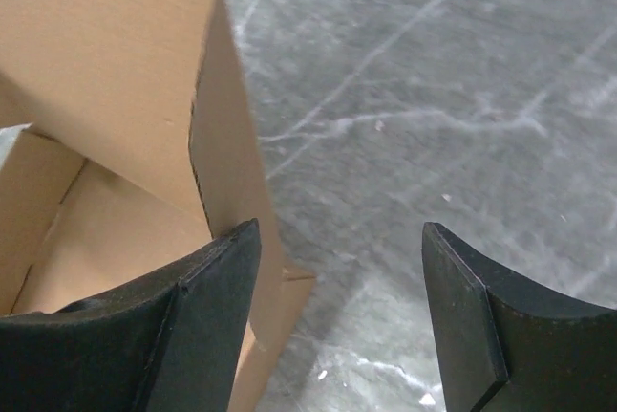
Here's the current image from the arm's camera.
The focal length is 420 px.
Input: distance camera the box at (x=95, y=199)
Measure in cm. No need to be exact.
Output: 40
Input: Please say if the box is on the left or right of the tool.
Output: left
